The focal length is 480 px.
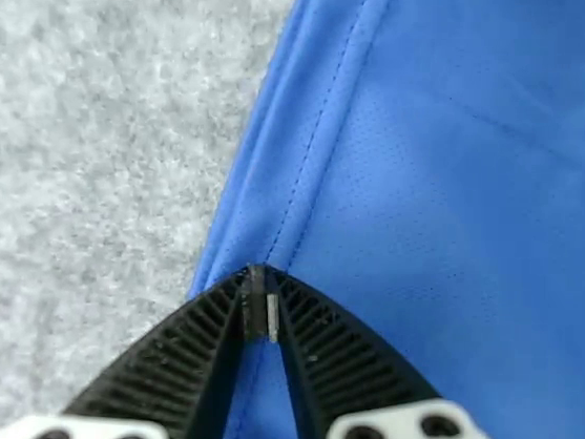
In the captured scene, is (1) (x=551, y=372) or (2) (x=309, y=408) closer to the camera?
(2) (x=309, y=408)

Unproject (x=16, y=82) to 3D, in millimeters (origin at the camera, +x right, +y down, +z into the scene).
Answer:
(-64, -32, 110)

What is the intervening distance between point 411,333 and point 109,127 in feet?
0.316

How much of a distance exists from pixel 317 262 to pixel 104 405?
2.47 inches

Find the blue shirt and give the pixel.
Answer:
[464,165]

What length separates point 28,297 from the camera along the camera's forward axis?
0.121 m

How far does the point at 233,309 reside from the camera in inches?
4.36

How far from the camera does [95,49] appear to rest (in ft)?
0.357

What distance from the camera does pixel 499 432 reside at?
5.61 inches

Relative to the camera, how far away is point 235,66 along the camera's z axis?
111mm

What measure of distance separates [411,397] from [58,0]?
111mm

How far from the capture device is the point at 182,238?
0.120m

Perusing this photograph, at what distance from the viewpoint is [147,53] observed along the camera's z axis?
0.110 meters

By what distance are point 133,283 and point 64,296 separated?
0.058 ft

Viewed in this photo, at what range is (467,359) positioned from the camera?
13.8 centimetres

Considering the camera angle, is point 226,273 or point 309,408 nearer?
point 309,408

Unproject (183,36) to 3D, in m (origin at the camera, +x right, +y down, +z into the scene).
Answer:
(-0.025, -0.043, 0.109)
